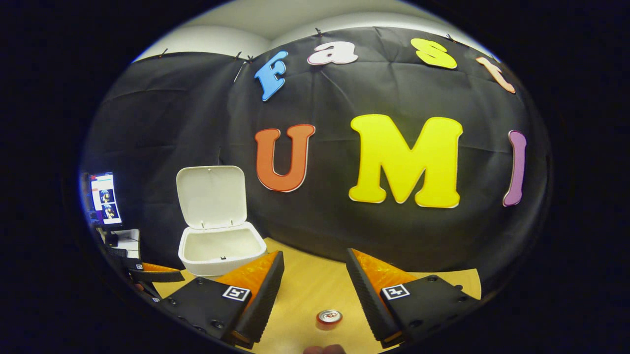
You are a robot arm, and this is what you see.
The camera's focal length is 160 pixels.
Query: Estimate the camera's range to the point at 399,156.
Result: It's 40.5 centimeters away.
Query: If I'm looking through this camera, how far away is the point at 332,120?
Result: Maybe 50.6 centimeters.
Query: What distance separates the point at 377,212 from the camera?
Result: Somewhere near 45.5 centimeters.
Query: Identify whichever of the point at 280,189 and the point at 445,180 lies farther from the camera.
Result: The point at 280,189 is more distant.
Query: Can you measure the point at 399,156 to the point at 332,120?
Result: approx 26.3 centimeters
